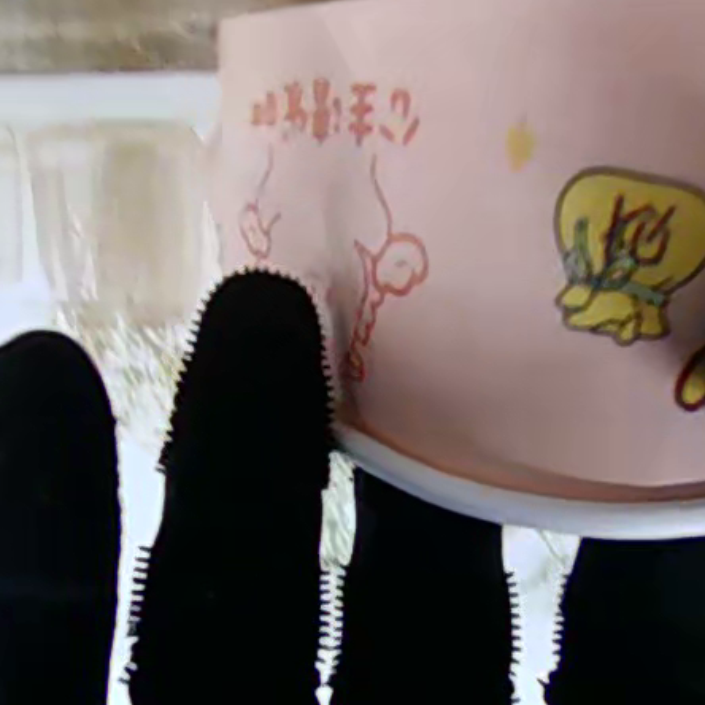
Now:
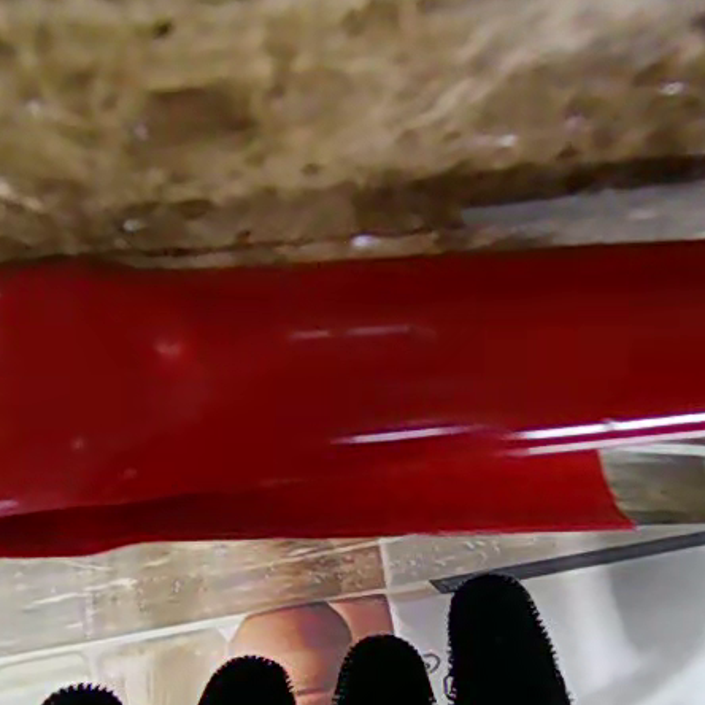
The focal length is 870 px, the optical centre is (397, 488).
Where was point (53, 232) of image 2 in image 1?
out of view
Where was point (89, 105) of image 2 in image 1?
out of view
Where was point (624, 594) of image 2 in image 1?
out of view
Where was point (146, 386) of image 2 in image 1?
out of view
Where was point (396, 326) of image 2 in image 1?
out of view
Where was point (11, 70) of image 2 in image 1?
out of view
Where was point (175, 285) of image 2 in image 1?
out of view
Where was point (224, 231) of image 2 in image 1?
out of view
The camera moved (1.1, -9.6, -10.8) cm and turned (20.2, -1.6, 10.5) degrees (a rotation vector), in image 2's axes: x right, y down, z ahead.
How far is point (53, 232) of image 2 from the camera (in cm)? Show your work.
Match in image 1: out of view, so can't triangulate
Depth ≈ 8.3 cm
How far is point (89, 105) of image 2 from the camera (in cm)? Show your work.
Match in image 1: out of view, so can't triangulate
Depth ≈ 6.8 cm
